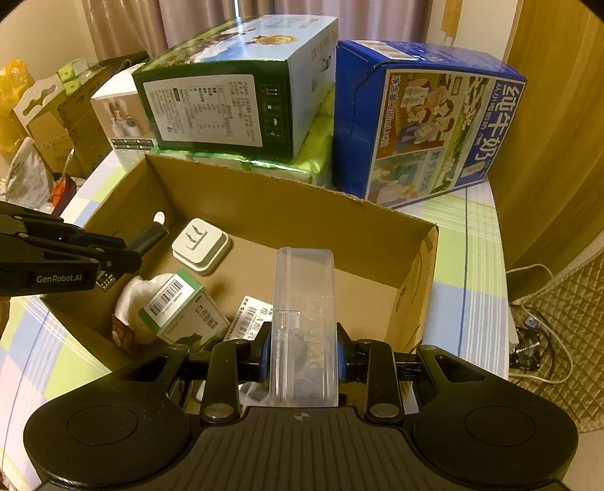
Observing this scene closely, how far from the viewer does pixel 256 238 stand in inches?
14.25

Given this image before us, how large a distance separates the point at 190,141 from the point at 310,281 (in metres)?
0.297

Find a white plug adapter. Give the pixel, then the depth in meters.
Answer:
(201, 246), 0.341 meters

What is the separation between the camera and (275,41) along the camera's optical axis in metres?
0.244

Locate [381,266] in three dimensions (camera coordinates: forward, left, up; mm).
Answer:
(308, -90, -6)

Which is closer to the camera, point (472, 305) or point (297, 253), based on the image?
point (297, 253)

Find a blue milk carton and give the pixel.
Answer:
[423,128]

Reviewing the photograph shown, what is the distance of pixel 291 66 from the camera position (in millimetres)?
222

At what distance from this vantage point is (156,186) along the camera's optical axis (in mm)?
331

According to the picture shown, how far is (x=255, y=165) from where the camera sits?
0.325 metres

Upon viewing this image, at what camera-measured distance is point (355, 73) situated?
24.5cm

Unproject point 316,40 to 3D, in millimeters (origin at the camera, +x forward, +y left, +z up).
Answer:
(268, -19, 268)

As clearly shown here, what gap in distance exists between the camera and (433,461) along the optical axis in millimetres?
39

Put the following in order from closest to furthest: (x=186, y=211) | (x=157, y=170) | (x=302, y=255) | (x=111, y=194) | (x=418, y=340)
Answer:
(x=302, y=255)
(x=418, y=340)
(x=111, y=194)
(x=157, y=170)
(x=186, y=211)

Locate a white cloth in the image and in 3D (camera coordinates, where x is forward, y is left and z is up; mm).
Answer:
[130, 302], at (286, 199, -49)

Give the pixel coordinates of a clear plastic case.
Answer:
(305,325)

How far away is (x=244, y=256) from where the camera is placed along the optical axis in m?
0.365

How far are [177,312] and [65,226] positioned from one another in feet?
0.402

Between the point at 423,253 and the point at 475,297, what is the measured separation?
17.3 cm

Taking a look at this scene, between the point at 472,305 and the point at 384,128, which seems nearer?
the point at 384,128

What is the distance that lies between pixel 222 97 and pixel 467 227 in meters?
0.388

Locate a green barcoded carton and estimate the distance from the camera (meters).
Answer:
(181,308), 0.207 meters

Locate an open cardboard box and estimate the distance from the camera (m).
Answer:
(264, 196), 0.285 m
